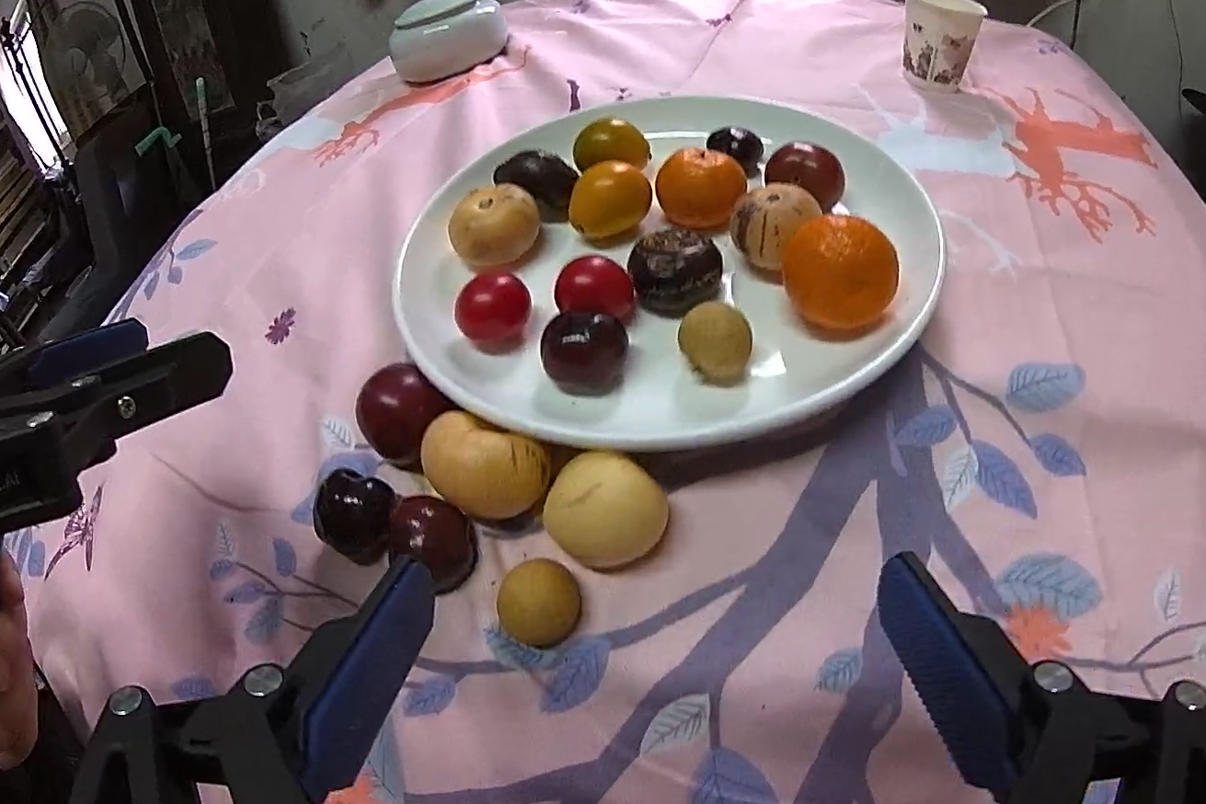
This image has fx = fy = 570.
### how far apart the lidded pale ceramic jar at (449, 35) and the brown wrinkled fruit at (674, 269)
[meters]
Around 0.477 m.

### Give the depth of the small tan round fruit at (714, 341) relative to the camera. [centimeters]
It's 20.5 cm away.

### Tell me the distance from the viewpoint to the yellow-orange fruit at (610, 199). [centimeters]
Somewhere near 25.8 cm.

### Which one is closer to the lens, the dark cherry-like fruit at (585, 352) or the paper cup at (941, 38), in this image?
The dark cherry-like fruit is closer.

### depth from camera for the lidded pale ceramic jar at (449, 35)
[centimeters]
About 47.8 cm.

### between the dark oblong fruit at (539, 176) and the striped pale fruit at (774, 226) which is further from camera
The dark oblong fruit lies farther out.

